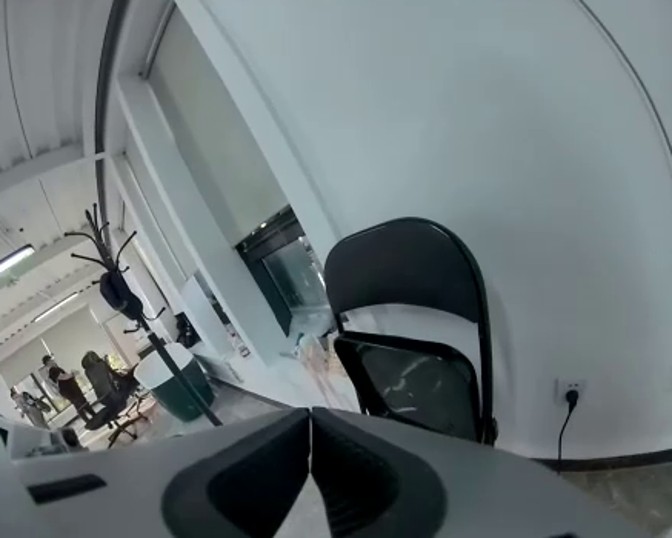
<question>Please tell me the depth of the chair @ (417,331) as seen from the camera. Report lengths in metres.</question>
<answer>0.63</answer>
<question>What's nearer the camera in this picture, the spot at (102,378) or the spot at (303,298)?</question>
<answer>spot at (303,298)</answer>
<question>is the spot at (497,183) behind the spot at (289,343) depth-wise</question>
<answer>Nope</answer>
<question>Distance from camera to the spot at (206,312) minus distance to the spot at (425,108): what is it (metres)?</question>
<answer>1.48</answer>
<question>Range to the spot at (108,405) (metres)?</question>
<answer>1.76</answer>
